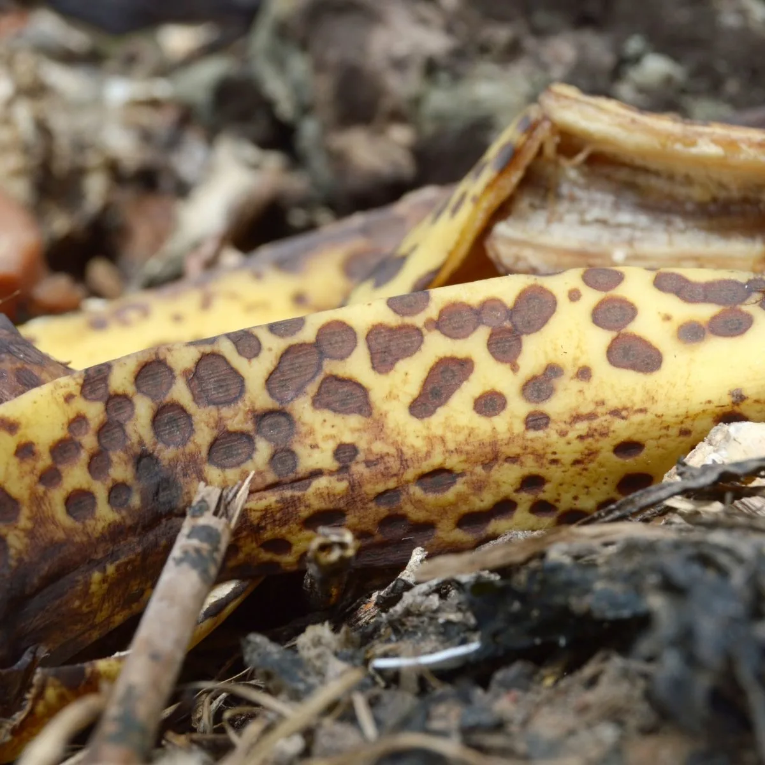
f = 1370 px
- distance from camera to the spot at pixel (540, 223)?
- 21.1 centimeters.
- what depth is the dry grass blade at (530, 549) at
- 14.7 centimeters.
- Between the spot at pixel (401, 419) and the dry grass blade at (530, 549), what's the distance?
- 3.1 centimeters.
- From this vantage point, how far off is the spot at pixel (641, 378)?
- 17.1 centimeters.
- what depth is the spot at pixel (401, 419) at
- 17.2 centimeters.
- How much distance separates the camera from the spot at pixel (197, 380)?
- 17.1 centimeters.
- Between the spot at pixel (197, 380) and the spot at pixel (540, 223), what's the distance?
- 6.6 centimeters.
